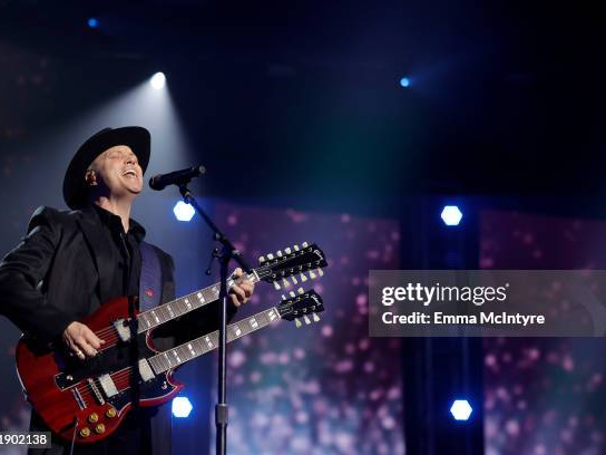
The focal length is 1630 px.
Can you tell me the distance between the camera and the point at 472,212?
404 inches

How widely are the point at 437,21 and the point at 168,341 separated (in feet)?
13.5

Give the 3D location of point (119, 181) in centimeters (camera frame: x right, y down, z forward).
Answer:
(-81, -20, 717)

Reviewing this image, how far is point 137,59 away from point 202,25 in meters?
0.49

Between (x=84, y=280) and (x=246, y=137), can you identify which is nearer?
(x=84, y=280)

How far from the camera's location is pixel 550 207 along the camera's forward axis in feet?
34.1

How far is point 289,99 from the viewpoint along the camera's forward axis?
415 inches

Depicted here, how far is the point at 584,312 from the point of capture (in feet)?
33.0

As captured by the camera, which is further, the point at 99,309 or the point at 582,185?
the point at 582,185

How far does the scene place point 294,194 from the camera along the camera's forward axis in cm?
1033

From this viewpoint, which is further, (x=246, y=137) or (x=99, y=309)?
(x=246, y=137)

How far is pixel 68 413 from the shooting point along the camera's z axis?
5.97 meters

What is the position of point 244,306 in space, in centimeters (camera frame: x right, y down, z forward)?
(-35, 48, 987)

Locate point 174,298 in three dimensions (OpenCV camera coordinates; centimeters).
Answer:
(-55, 30, 696)

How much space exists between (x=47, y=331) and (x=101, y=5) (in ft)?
14.3

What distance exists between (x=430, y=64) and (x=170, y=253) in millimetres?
2200

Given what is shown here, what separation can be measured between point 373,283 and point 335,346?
0.46 m

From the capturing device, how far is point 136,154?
25.4ft

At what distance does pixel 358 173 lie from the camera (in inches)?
412

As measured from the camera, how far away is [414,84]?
10693mm

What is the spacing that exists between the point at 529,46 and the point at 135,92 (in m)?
2.53
